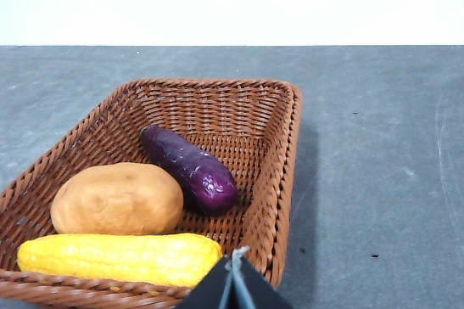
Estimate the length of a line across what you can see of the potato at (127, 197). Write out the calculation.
Actual span ≈ 8.6 cm
Edge pixels: (55, 196), (182, 199)
Span in the image = √((182 − 55)² + (199 − 196)²) = 127 px
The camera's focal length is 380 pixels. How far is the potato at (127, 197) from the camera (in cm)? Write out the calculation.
Depth = focal length × actual span / span in the image = 380 × 8.6 / 127 = 25.7 cm
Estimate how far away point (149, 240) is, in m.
0.23
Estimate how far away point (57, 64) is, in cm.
68.3
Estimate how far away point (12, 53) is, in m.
0.74
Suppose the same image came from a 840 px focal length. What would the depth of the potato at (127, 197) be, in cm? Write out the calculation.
Depth = focal length × actual span / span in the image = 840 × 8.6 / 127 = 56.9 cm
